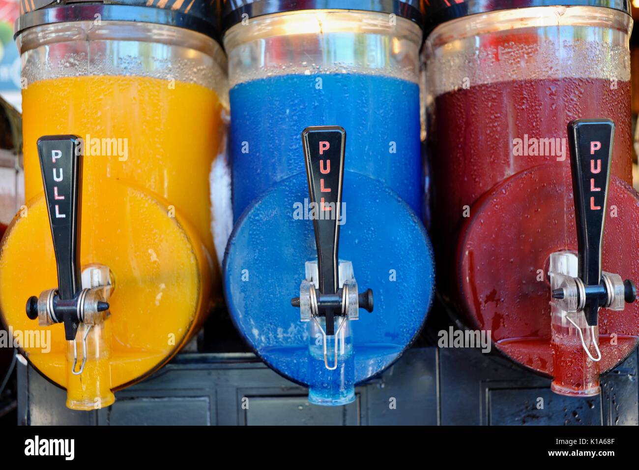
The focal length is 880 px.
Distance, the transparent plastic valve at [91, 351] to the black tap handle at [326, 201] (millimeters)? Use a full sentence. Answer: distance from the transparent plastic valve at [91, 351] to the black tap handle at [326, 201] is roughly 222 millimeters
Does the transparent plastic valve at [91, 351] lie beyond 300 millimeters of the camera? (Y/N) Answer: Y.
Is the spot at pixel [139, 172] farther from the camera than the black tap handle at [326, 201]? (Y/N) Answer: Y.
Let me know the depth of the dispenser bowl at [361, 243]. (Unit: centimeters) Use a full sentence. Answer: The camera sees the dispenser bowl at [361, 243] at a depth of 71.5 centimeters.
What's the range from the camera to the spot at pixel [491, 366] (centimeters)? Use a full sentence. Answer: Measured from the camera, the spot at pixel [491, 366] is 80.2 centimeters away.
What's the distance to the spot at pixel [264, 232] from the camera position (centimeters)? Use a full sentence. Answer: From where the picture was taken, the spot at pixel [264, 232] is about 71.2 centimeters away.
